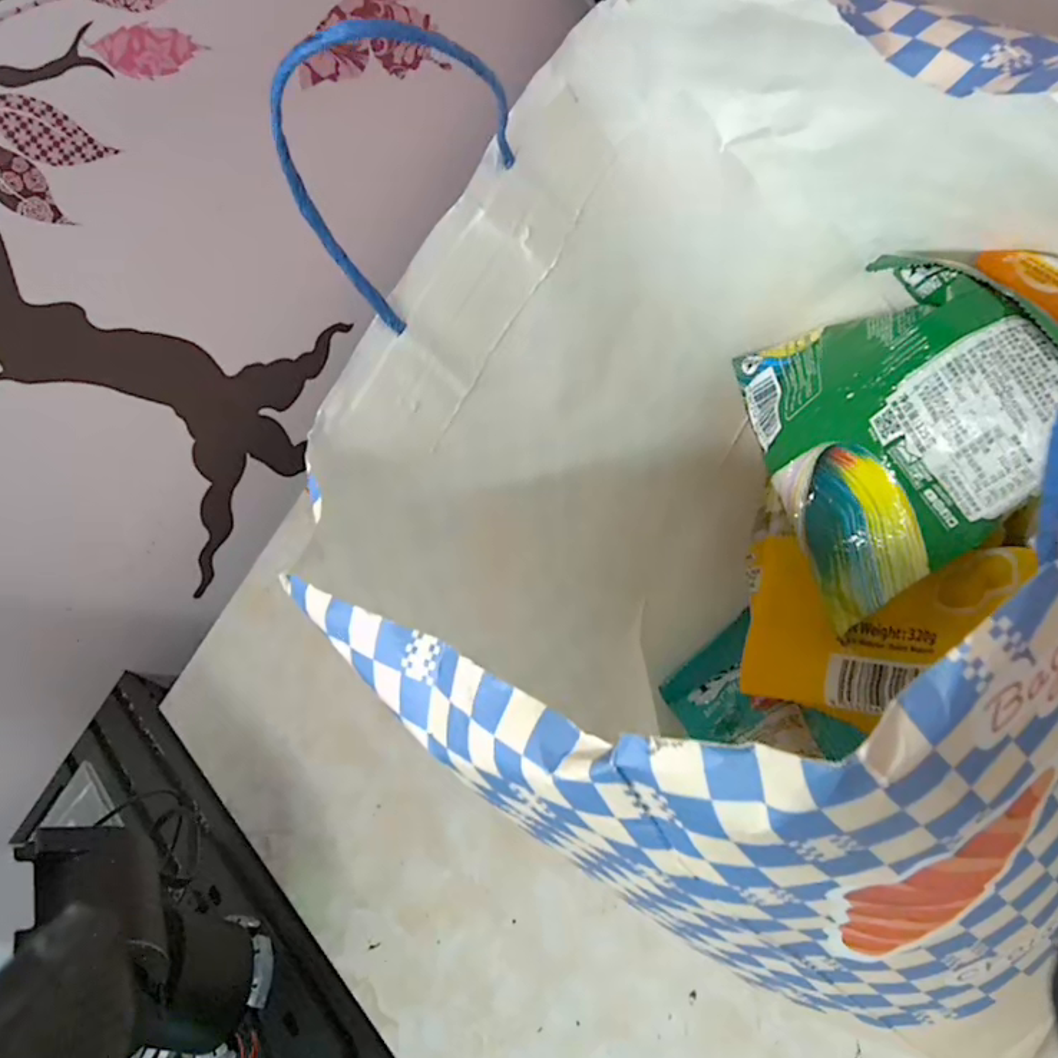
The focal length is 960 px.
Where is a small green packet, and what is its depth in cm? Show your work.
Pixel: (901, 404)
Endpoints: (857, 320), (987, 546)
Span in the image = √((987 − 857)² + (546 − 320)²) = 261 px
Physical span ≈ 10.2 cm
Distance = focal length × physical span ÷ span in the image = 960 × 10.2 ÷ 261 = 37.5 cm
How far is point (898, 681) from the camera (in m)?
0.39
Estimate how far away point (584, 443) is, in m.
0.43
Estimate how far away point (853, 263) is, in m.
0.44
